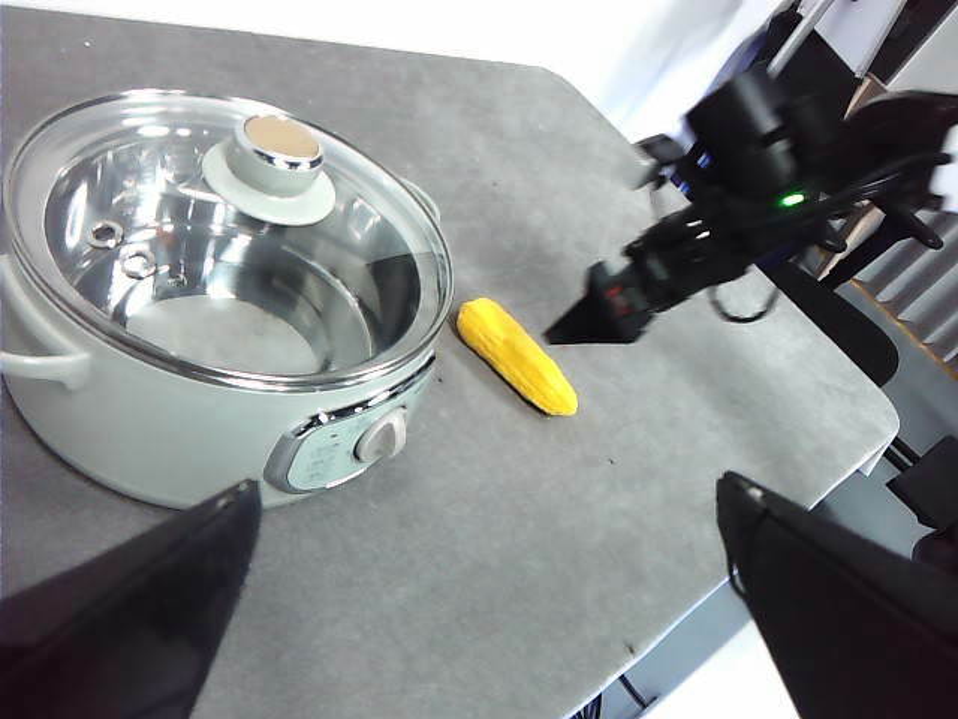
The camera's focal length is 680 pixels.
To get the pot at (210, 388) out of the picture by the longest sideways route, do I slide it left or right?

Right.

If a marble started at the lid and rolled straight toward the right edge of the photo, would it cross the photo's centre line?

Yes.

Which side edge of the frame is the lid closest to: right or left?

Left.

